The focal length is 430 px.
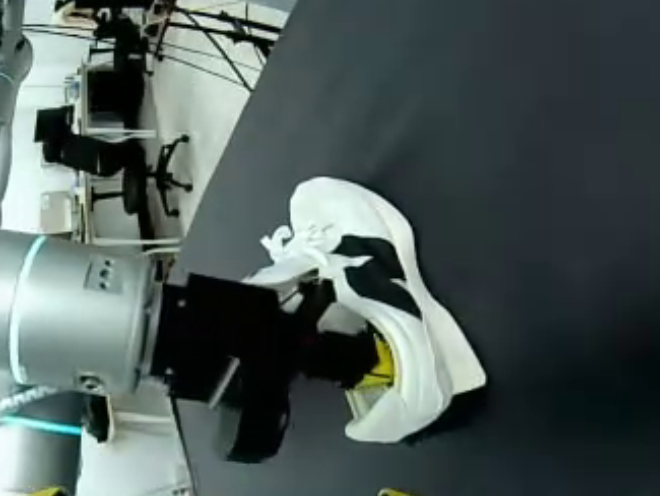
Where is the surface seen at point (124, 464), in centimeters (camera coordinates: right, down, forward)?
(-148.5, 159.0, 261.4)

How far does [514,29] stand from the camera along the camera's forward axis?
305 mm

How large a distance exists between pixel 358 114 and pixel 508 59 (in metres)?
0.20

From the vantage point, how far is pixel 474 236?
0.35 metres

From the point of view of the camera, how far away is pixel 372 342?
0.32 meters

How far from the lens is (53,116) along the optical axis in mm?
4055

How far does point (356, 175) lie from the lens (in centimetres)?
47.3

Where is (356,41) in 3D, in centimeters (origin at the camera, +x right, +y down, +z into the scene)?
(4.3, -24.1, 46.4)

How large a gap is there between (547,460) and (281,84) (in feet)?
1.82

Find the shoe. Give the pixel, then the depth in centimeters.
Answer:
(390, 295), 34.7 centimeters

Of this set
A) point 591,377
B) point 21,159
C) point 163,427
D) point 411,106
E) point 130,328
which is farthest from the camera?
point 21,159

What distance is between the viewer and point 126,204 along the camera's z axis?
9.797 ft

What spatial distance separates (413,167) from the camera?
408 mm

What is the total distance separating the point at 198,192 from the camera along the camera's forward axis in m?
3.00

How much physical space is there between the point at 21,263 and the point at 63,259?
1.02 inches

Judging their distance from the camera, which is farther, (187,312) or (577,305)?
(577,305)

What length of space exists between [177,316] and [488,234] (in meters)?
0.25

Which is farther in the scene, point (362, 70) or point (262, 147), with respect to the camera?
point (262, 147)
